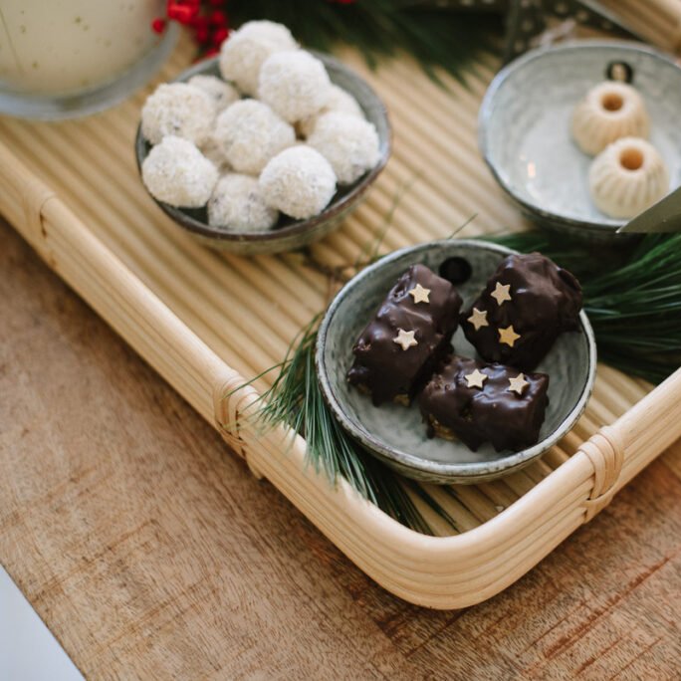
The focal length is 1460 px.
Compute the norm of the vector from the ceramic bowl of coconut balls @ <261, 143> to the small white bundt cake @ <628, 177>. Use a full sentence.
Taking depth into account, the ceramic bowl of coconut balls @ <261, 143> and the small white bundt cake @ <628, 177> are 6.8 inches apart.
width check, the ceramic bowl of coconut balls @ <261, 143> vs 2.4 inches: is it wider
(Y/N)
Y
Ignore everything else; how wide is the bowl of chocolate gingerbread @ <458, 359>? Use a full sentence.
In reality, the bowl of chocolate gingerbread @ <458, 359> is 4.7 inches wide.
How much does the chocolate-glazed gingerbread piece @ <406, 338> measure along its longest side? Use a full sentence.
Tip to tip, the chocolate-glazed gingerbread piece @ <406, 338> measures about 2.4 inches.
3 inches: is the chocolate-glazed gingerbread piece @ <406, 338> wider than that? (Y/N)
N
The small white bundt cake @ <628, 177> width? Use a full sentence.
The physical width of the small white bundt cake @ <628, 177> comes out to 1.5 inches.
